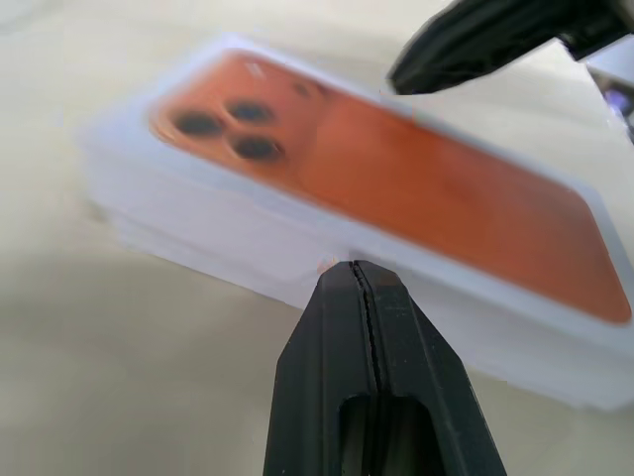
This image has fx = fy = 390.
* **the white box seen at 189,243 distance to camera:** 4.4 inches.
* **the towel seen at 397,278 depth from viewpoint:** No towel in this image.
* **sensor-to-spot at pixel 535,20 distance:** 5.2 inches.
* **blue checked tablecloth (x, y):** Blue checked tablecloth not visible.
